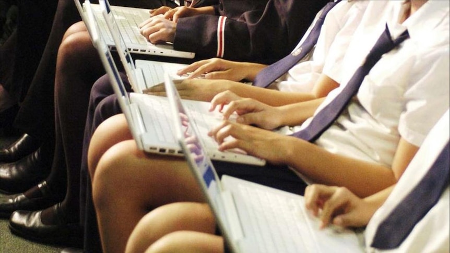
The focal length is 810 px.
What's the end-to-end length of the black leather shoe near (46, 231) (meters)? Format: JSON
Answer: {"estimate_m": 0.23}
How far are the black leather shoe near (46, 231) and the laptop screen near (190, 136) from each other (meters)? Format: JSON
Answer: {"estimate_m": 0.96}
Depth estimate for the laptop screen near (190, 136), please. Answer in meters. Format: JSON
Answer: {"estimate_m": 1.74}
